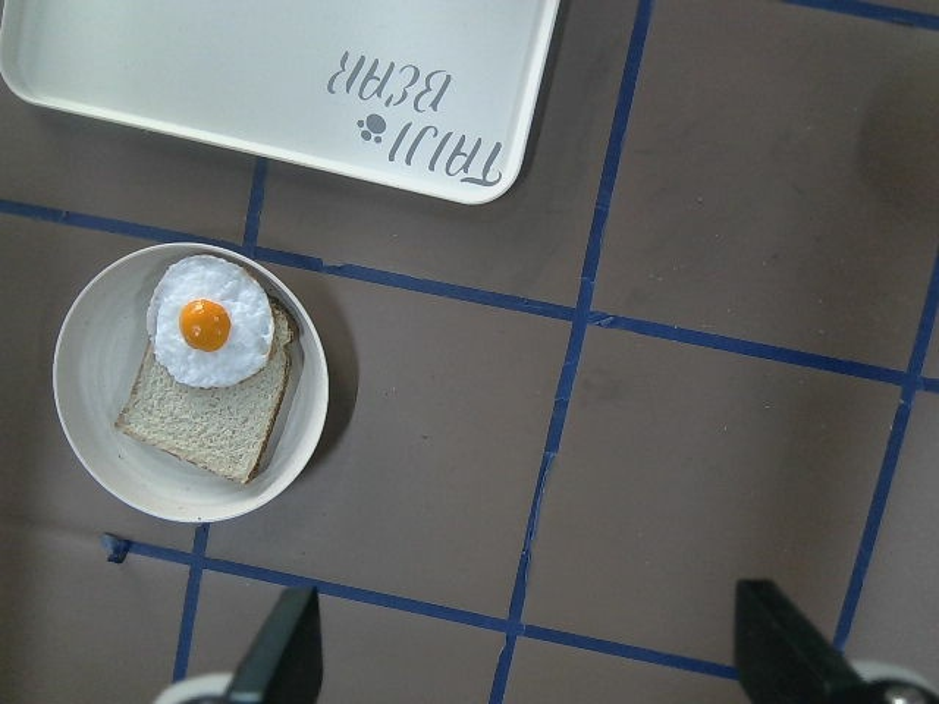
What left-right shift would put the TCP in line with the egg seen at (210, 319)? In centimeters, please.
19.2 centimeters left
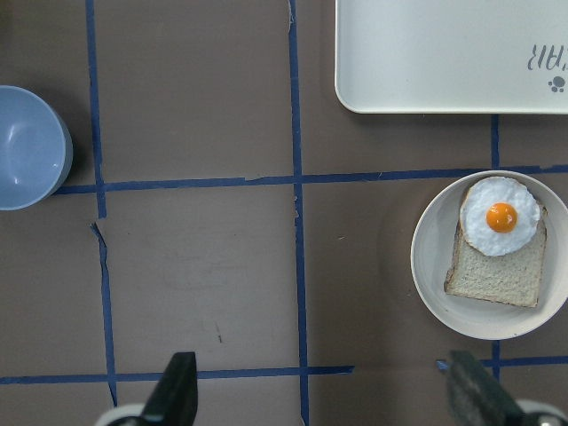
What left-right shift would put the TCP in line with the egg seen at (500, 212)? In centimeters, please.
23.1 centimeters right
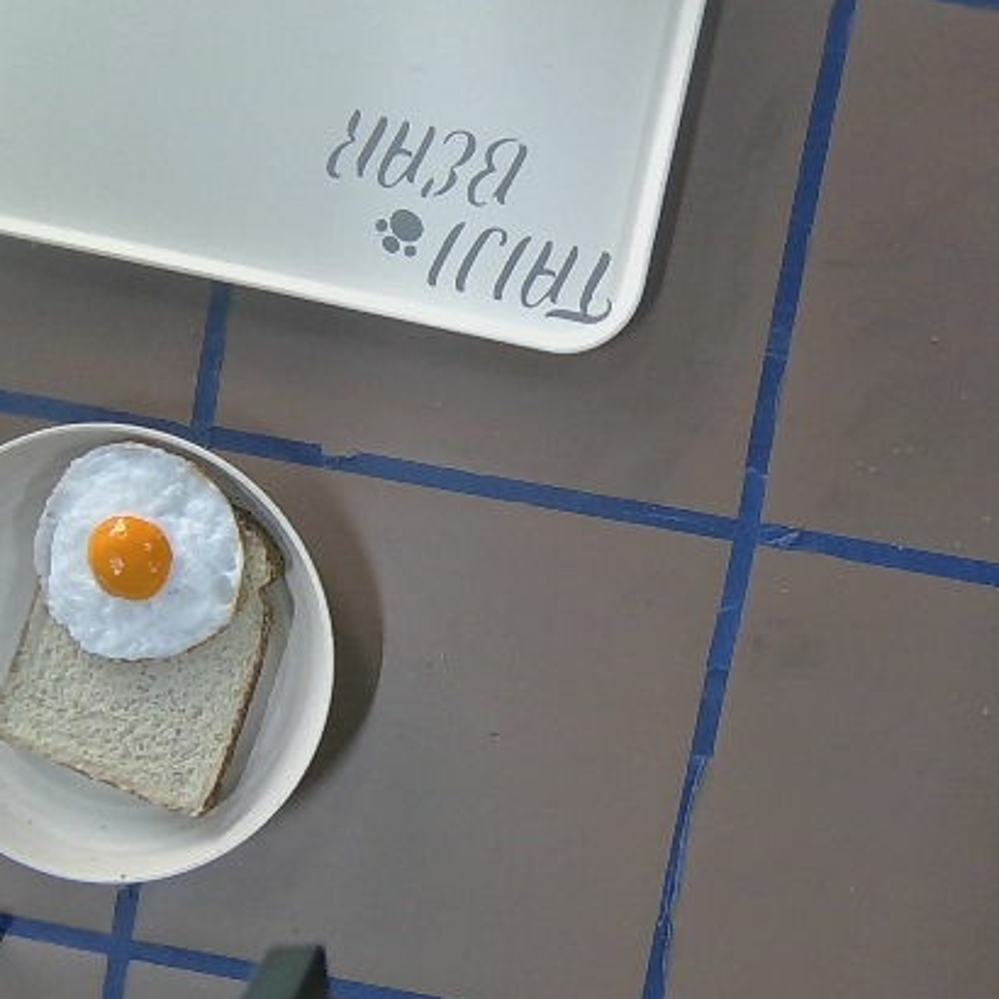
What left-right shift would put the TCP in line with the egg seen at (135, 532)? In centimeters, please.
20.0 centimeters left
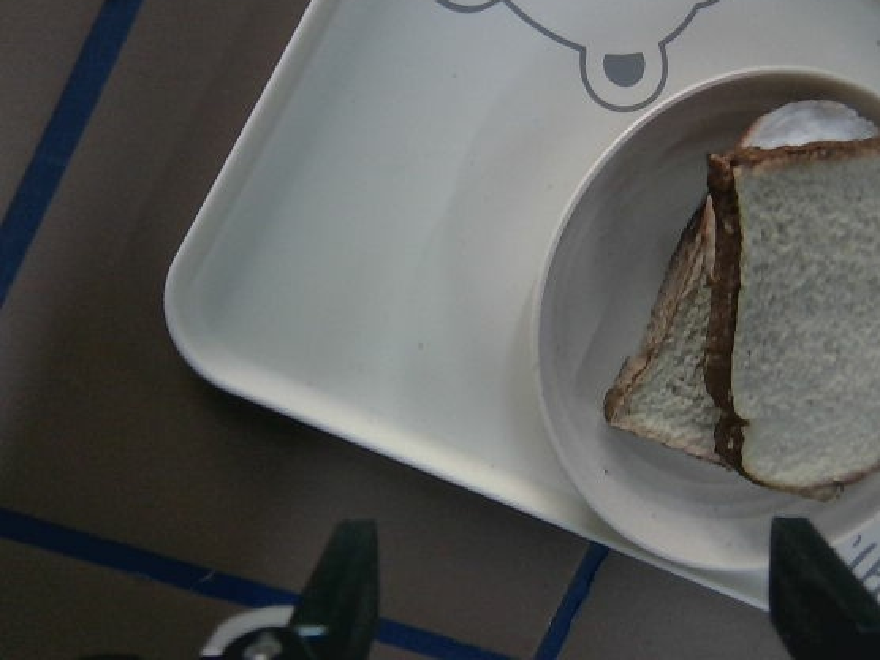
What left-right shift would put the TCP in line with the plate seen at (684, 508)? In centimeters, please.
6.2 centimeters right
